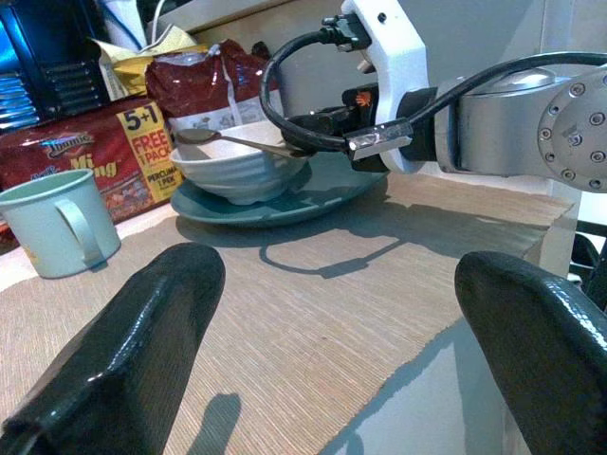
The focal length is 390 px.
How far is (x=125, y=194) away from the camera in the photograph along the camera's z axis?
1.472 feet

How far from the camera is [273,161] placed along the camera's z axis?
13.78 inches

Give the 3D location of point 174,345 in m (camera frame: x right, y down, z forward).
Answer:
(-0.025, 0.023, 0.074)

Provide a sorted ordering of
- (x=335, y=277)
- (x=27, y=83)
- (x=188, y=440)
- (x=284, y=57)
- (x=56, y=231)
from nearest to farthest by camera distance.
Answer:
(x=188, y=440), (x=284, y=57), (x=335, y=277), (x=56, y=231), (x=27, y=83)

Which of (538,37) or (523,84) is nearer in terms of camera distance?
(523,84)

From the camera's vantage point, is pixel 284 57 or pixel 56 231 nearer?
pixel 284 57

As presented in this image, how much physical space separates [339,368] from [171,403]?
0.134 meters

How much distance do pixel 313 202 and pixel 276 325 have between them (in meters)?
0.170

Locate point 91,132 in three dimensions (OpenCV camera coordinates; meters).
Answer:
(-0.233, -0.105, 0.417)

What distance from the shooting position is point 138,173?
0.454 meters

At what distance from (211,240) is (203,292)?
27.7cm

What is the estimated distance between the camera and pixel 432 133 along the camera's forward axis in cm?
23.4

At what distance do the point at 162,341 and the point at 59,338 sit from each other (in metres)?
0.247

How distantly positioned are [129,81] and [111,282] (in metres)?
0.329

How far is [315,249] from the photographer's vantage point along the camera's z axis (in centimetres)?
30.9

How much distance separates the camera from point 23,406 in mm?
53

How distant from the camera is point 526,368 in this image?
73 millimetres

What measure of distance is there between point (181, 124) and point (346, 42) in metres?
0.300

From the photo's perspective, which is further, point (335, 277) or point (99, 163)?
point (99, 163)

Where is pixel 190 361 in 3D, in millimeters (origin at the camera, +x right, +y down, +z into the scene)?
(-25, 29, 84)

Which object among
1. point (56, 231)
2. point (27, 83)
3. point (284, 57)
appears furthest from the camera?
point (27, 83)

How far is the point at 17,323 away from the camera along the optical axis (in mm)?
291

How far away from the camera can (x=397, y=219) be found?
331mm
